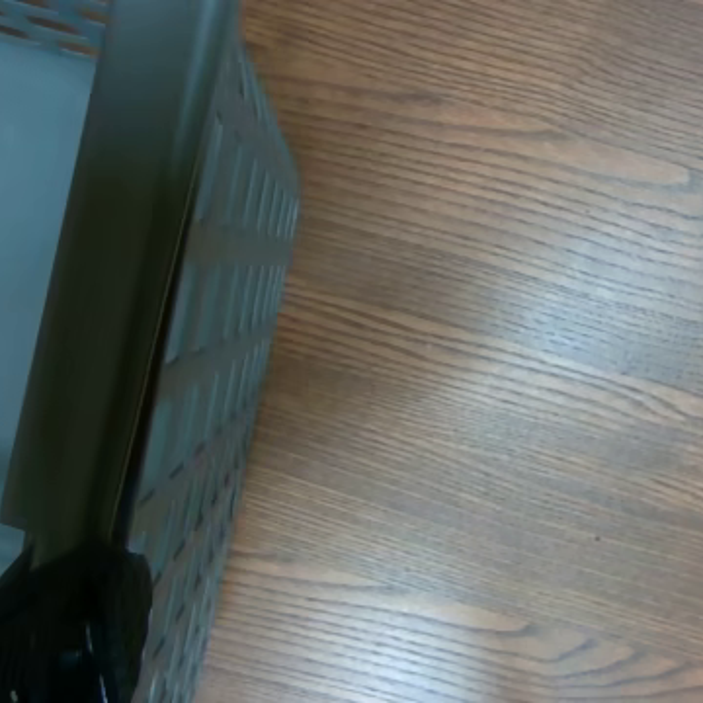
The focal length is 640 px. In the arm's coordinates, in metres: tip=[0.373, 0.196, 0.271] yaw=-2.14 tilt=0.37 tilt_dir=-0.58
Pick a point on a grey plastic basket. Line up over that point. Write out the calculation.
Grey plastic basket: at (32, 120)
Where the gripper would land: (431, 368)
Gap right in the image ≈ -0.223 m
Gap up in the image ≈ 0.137 m
Image right, in the arm's axes = (cos(yaw), sin(yaw)) = (cos(-2.14), sin(-2.14)) = (-0.539, -0.842)
Image up, in the arm's axes = (-sin(yaw), cos(yaw)) = (0.842, -0.539)
Move = gap right × image right + gap up × image up = -0.223 × (-0.539, -0.842) + 0.137 × (0.842, -0.539) = (0.236, 0.114) m
Goal = tip + move = (0.373, 0.196) + (0.236, 0.114) = (0.609, 0.310) m
Distance to move = √(0.236² + 0.114²) = 0.262 m
Already lined up (within 0.02 m)? 0.262 ≥ 0.02, so no
